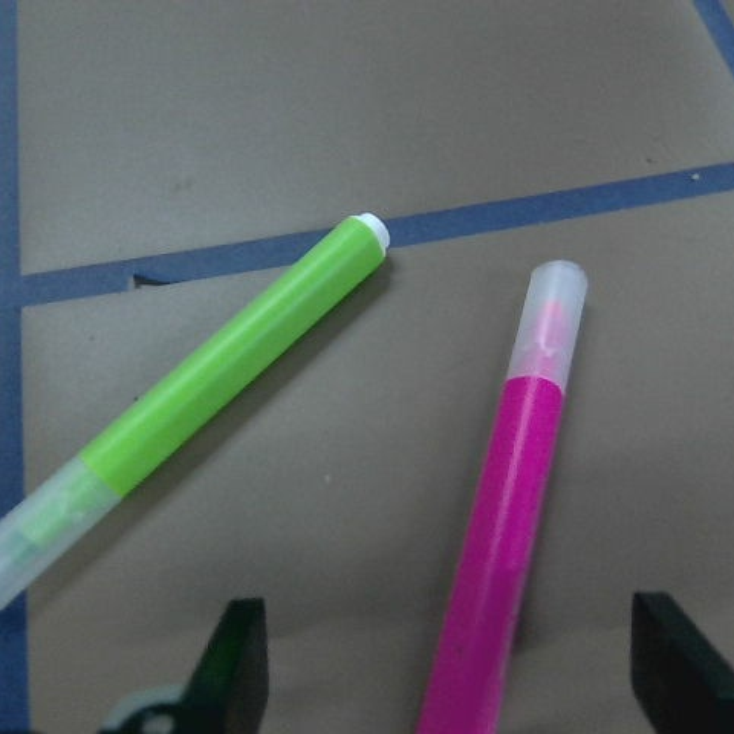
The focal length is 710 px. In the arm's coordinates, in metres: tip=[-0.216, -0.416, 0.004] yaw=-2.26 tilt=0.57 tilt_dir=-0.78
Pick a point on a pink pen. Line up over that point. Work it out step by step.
Pink pen: at (462, 696)
Where the gripper would land: (445, 623)
Gap right in the picture ≈ 0.003 m
Gap up in the picture ≈ -0.014 m
Picture right, in the arm's axes = (cos(yaw), sin(yaw)) = (cos(-2.26), sin(-2.26)) = (-0.636, -0.772)
Picture up, in the arm's axes = (-sin(yaw), cos(yaw)) = (0.772, -0.636)
Move = gap right × picture right + gap up × picture up = 0.003 × (-0.636, -0.772) + (-0.014) × (0.772, -0.636) = (-0.013, 0.007) m
Target = tip + move = (-0.216, -0.416) + (-0.013, 0.007) = (-0.229, -0.409) m
Length of the move = √((-0.013)² + 0.007²) = 0.015 m
Lined up to begin with (within 0.02 m)? 0.015 < 0.02, so yes
